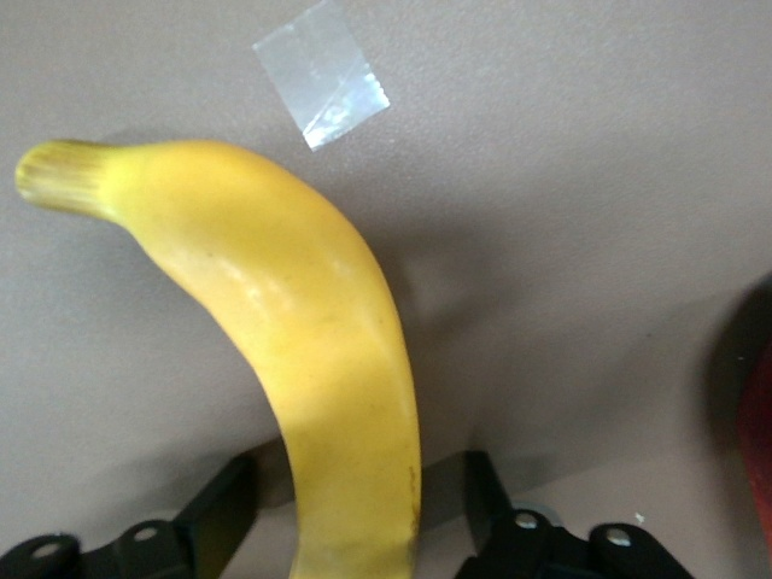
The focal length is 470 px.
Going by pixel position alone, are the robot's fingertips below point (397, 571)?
No.
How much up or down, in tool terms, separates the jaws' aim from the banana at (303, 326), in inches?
2.4 inches up.
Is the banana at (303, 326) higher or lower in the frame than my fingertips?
Higher.
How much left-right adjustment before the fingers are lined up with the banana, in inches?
0.3 inches left.
